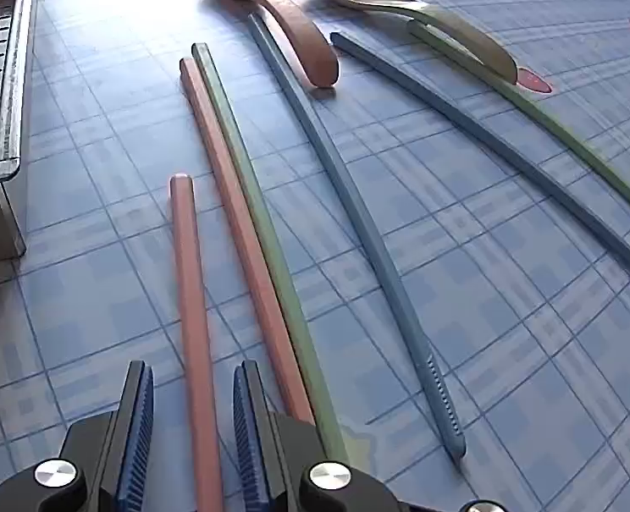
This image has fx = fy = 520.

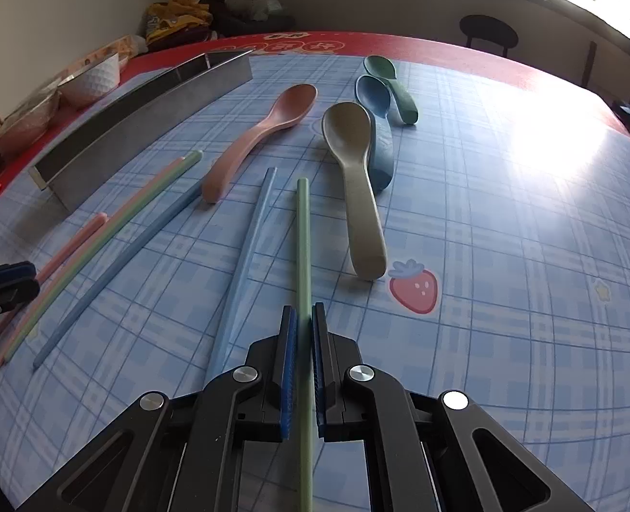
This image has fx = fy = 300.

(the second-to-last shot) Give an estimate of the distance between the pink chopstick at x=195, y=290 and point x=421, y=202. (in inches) 3.6
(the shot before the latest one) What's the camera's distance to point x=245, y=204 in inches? 6.6
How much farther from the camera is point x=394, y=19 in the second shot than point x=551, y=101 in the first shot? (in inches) 25.5
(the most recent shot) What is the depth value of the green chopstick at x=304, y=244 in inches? 6.1
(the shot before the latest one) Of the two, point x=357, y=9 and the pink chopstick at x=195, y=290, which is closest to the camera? pink chopstick at x=195, y=290
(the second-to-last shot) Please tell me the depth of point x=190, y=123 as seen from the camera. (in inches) 7.7
